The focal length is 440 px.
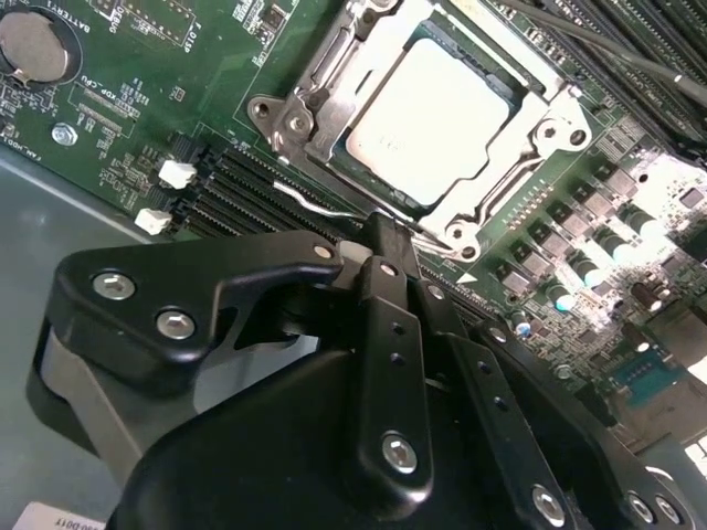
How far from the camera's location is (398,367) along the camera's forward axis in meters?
0.081

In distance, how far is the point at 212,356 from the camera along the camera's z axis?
0.298 feet

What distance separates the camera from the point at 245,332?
104 mm

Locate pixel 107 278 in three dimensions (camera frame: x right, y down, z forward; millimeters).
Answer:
(-41, 3, 73)

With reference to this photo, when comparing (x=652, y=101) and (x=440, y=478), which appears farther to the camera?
(x=652, y=101)

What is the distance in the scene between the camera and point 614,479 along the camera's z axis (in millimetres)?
81

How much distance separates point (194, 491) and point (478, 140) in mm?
132

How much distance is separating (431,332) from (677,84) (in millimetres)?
121

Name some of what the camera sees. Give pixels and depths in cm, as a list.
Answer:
- metal-framed socket (322, 110): 14.2 cm
- green motherboard (134, 99): 14.7 cm
- cpu (430, 123): 14.3 cm

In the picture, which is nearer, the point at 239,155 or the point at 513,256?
the point at 239,155

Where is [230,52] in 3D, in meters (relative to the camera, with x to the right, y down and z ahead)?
(-0.039, -0.068, 0.140)

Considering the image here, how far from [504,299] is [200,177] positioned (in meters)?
0.132

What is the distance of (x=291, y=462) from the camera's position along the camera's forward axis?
0.204 feet

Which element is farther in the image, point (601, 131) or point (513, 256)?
point (513, 256)

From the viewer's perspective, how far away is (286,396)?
0.237ft

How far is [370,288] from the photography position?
0.108 meters

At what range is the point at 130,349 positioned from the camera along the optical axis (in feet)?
0.215

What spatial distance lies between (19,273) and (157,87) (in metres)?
0.101
